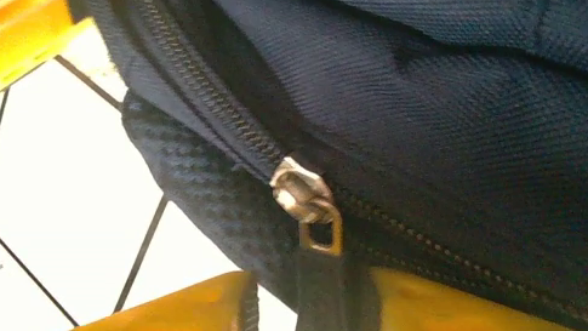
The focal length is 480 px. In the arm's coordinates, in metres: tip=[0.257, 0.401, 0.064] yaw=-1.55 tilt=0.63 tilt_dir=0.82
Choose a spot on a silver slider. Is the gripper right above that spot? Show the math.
Silver slider: pixel (302, 187)
Spot straight below the gripper: (309, 294)
Error right in the picture ≈ 0.001 m
Error up in the picture ≈ 0.022 m
Picture right, in the arm's axes = (cos(yaw), sin(yaw)) = (cos(-1.55), sin(-1.55)) = (0.021, -1.000)
Picture up, in the arm's axes = (-sin(yaw), cos(yaw)) = (1.000, 0.021)
Move = error right × picture right + error up × picture up = 0.001 × (0.021, -1.000) + 0.022 × (1.000, 0.021) = (0.022, -0.001) m
Goal = tip + move = (0.257, 0.401) + (0.022, -0.001) = (0.279, 0.400) m
Length of the move = √(0.022² + (-0.001)²) = 0.022 m
Lined up (within 0.02 m)? 0.022 ≥ 0.02, so no
